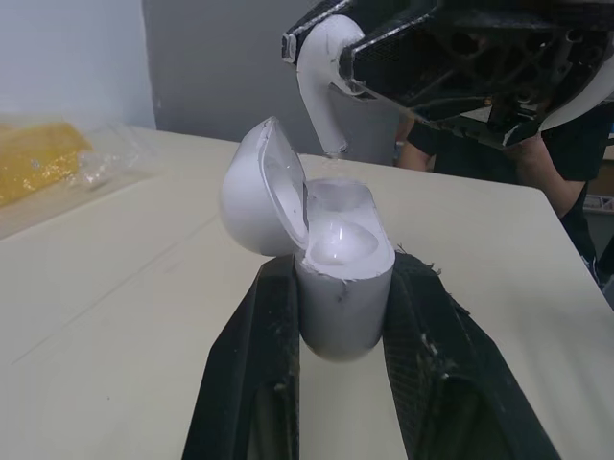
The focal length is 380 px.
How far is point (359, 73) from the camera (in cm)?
7.1
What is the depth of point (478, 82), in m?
0.083
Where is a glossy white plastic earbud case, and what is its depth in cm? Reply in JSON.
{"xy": [322, 220], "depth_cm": 8.6}
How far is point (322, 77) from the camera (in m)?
0.078
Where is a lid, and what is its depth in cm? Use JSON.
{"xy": [263, 196], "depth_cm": 7.6}
